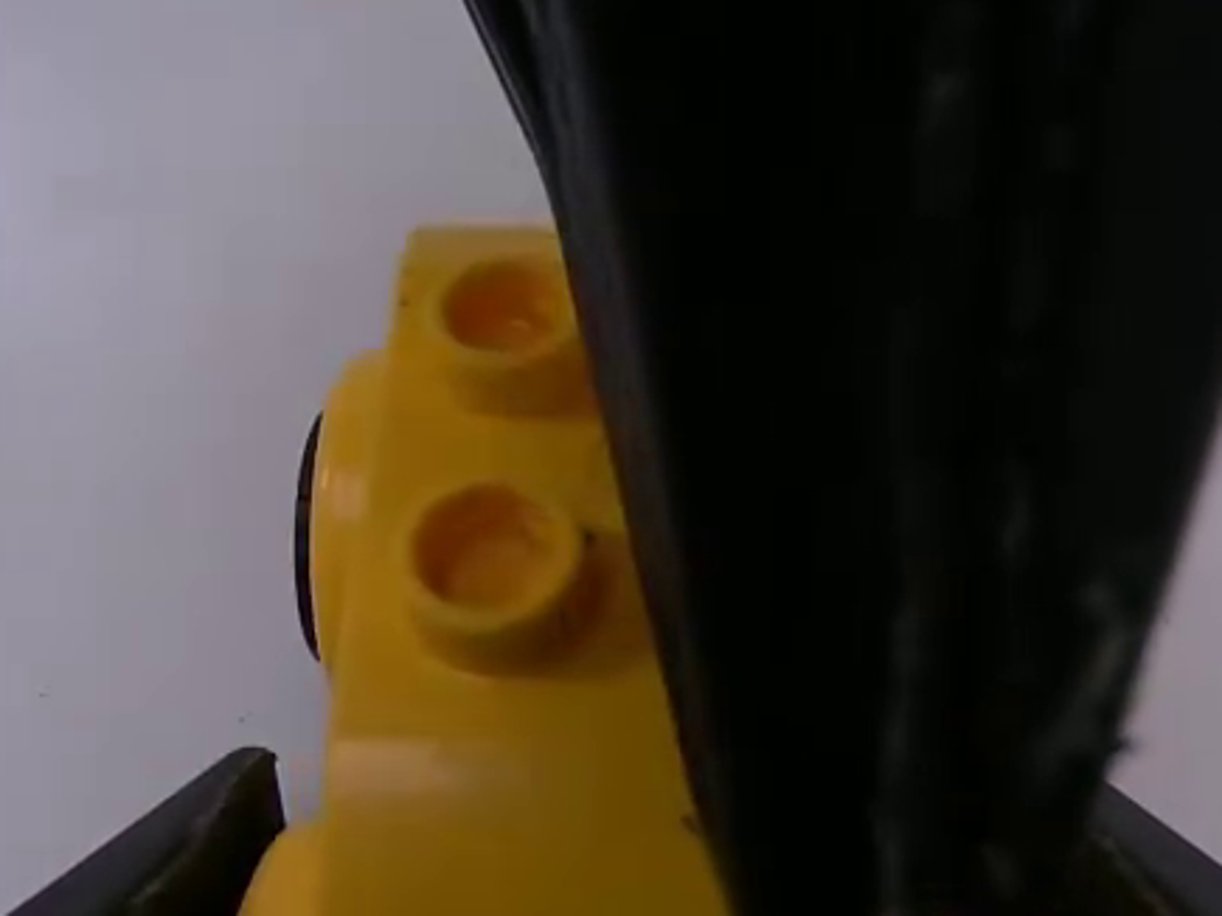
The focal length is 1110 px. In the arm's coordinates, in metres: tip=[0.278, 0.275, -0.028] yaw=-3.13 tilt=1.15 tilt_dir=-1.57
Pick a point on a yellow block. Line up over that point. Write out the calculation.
Yellow block: at (501, 897)
Spot straight below the gripper: (646, 810)
Offset right in the image ~ -0.008 m
Offset up in the image ~ -0.017 m
Image right, in the arm's axes = (cos(yaw), sin(yaw)) = (cos(-3.13), sin(-3.13)) = (-1.000, -0.012)
Image up, in the arm's axes = (-sin(yaw), cos(yaw)) = (0.012, -1.000)
Move = offset right * image right + offset up * image up = -0.008 * (-1.000, -0.012) + (-0.017) * (0.012, -1.000) = (0.008, 0.017) m
New position = tip + move = (0.278, 0.275) + (0.008, 0.017) = (0.286, 0.292) m
Distance to move = sqrt(0.008**2 + 0.017**2) = 0.019 m
Already lined up (within 0.02 m)? 0.019 < 0.02, so yes
